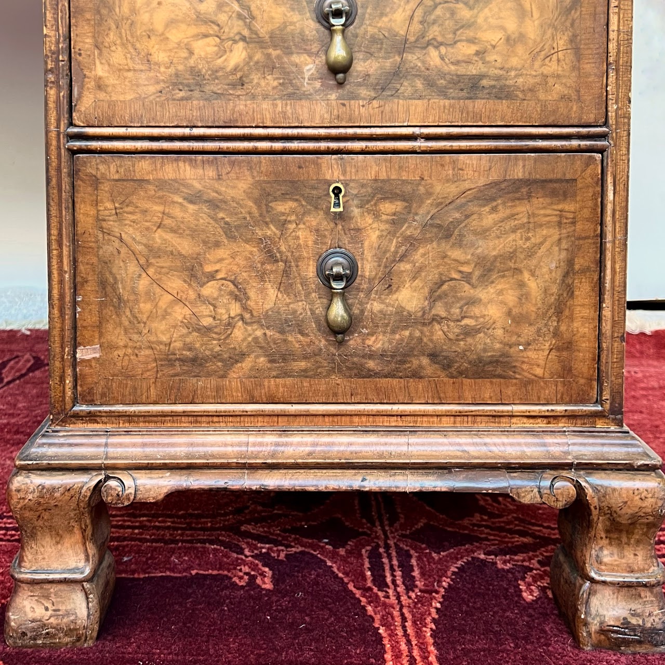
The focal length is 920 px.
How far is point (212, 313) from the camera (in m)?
0.561
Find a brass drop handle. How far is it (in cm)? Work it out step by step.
Position in the image: (337, 283)
Edges: (336, 249), (340, 342)
Apparent size = sqrt((340 - 336)**2 + (342 - 249)**2) = 93 px
Real size ~ 5.7 cm
Distance = focal length * real size / apparent size = 920 * 5.7 / 93 = 56.4 cm
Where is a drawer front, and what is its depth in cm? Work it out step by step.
Position in the image: (410, 298)
Edges: (78, 282), (597, 278)
Apparent size = sqrt((597 - 78)**2 + (282 - 278)**2) = 519 px
Real size ~ 31.5 cm
Distance = focal length * real size / apparent size = 920 * 31.5 / 519 = 55.8 cm
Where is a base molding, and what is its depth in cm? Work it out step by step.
Position in the image: (337, 451)
Edges: (21, 451), (658, 460)
Apparent size = sqrt((658 - 21)**2 + (460 - 451)**2) = 637 px
Real size ~ 38.7 cm
Distance = focal length * real size / apparent size = 920 * 38.7 / 637 = 55.9 cm
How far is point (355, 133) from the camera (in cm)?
55.0
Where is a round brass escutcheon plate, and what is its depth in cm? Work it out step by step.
Position in the image: (336, 259)
Edges: (316, 266), (357, 263)
Apparent size = sqrt((357 - 316)**2 + (266 - 263)**2) = 41 px
Real size ~ 2.5 cm
Distance = focal length * real size / apparent size = 920 * 2.5 / 41 = 56.1 cm
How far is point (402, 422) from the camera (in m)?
0.567
